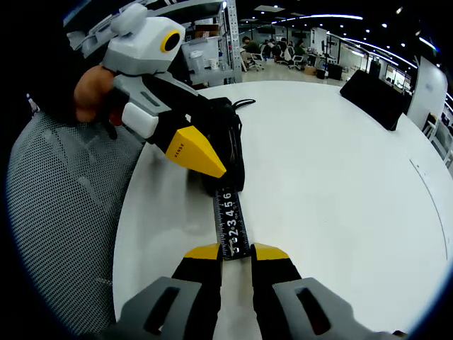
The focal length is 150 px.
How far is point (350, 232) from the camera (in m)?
0.114
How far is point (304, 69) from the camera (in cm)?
340.2
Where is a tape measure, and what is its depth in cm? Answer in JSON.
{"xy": [230, 224], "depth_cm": 12.3}
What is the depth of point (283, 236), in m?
0.127
